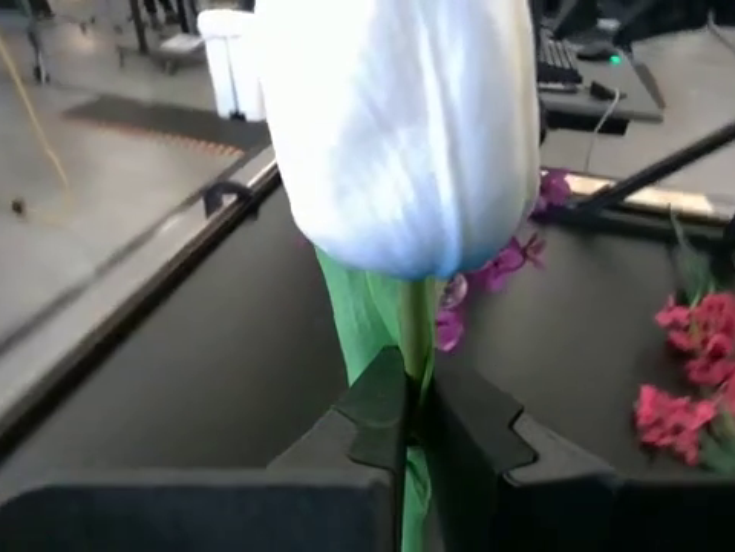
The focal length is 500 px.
Query: How far into the scene is the white tulip at (403, 129), counting from the camera (cm)?
Result: 7.7
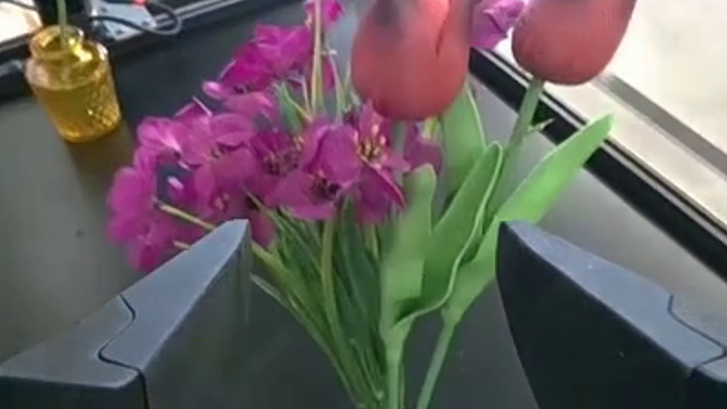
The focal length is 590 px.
Query: How far into the scene is the yellow vase at (73, 81), counting from the camera (cm)?
Result: 51.3
